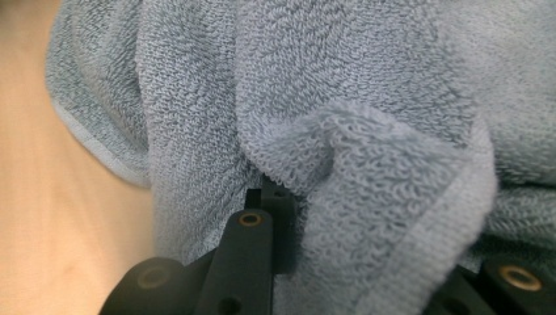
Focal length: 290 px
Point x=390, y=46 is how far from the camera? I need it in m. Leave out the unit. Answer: 0.094
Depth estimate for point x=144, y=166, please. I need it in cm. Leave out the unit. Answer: 12.7
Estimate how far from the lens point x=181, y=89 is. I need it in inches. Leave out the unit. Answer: 4.1
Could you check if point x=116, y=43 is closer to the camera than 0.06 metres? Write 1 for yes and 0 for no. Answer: 0
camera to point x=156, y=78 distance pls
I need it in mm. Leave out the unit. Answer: 106
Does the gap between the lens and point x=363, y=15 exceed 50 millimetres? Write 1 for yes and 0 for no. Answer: 1
